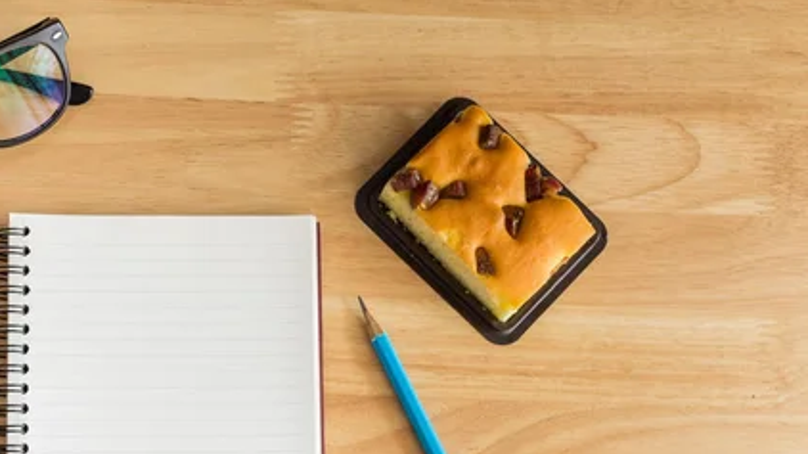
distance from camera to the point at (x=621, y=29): 28 in
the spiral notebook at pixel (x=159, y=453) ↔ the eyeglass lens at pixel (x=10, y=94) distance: 7 in
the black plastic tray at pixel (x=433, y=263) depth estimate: 27 in
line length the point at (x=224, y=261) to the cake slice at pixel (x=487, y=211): 5 in
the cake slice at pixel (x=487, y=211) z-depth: 26 in
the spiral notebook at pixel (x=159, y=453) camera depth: 27 in
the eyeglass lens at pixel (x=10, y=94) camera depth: 27 in
